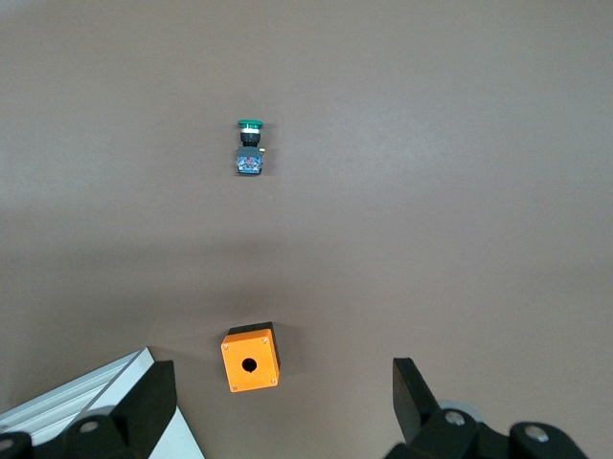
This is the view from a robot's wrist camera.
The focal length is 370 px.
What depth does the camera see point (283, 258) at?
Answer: In this image, the depth of point (283, 258) is roughly 59.2 centimeters.
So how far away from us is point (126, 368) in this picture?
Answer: Along the camera's viewing axis, point (126, 368) is 53.1 centimeters out.
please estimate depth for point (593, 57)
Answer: The z-distance from the camera to point (593, 57) is 55.2 centimeters.
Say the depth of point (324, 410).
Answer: Point (324, 410) sits 62.5 centimeters from the camera.
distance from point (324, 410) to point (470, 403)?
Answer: The straight-line distance between point (324, 410) and point (470, 403) is 24.9 centimeters.
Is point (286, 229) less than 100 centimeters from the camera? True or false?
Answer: True
